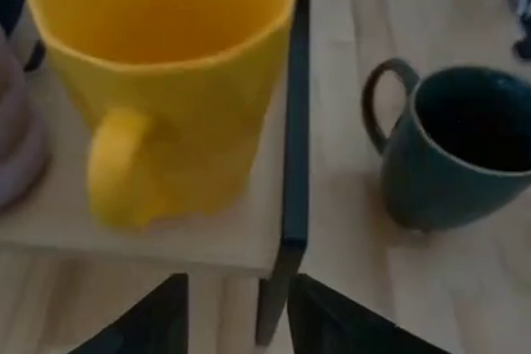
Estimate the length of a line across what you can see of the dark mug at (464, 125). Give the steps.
Physical size ≈ 10.9 cm
Edge pixels: (450, 68), (487, 214)
Apparent size = √((487 - 450)² + (214 - 68)²) = 151 px
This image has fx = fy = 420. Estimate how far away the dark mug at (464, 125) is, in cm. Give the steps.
Depth = focal length × physical size / apparent size = 420 × 10.9 / 151 = 30.3 cm
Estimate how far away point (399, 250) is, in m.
0.353
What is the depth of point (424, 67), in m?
0.457
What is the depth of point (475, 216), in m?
0.304
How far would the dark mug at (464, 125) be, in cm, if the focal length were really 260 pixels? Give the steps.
Depth = focal length × physical size / apparent size = 260 × 10.9 / 151 = 18.8 cm
